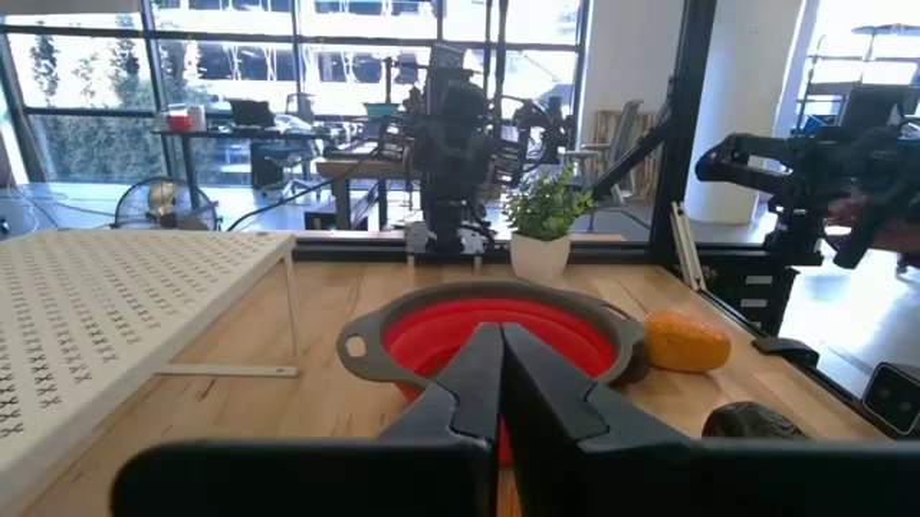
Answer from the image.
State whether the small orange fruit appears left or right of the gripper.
Right.

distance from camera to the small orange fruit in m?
0.451 m.

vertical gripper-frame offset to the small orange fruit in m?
Down by 0.174 m.

